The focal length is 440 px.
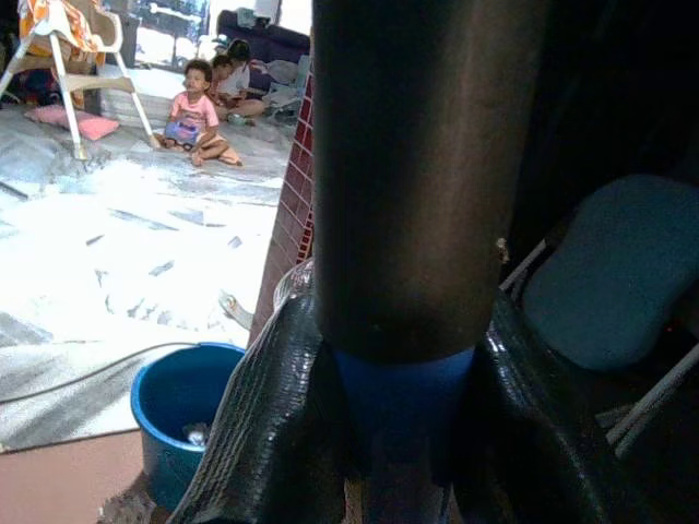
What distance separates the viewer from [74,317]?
4.024 ft

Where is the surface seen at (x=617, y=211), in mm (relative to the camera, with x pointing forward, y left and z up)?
(966, -582, 95)

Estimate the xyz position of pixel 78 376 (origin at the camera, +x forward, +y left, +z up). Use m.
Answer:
(1.061, 0.653, -0.291)

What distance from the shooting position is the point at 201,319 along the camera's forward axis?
136.2cm

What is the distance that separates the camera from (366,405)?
63mm

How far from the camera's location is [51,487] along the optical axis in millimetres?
840

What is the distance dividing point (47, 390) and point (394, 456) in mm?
1204

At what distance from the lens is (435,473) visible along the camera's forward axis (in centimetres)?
7.1

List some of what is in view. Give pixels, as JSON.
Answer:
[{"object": "person", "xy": [196, 115]}]

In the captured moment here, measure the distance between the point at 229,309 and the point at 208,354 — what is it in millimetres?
478

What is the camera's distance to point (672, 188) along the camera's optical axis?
3.042 feet

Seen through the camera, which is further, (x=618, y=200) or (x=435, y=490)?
(x=618, y=200)

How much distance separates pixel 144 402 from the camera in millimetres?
825

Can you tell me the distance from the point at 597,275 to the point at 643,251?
9.8cm

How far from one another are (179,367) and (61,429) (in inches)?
11.66

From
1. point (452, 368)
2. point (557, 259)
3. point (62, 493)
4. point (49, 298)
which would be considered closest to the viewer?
point (452, 368)

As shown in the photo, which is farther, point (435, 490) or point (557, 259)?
point (557, 259)

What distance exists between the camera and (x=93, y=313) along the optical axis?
1254 mm
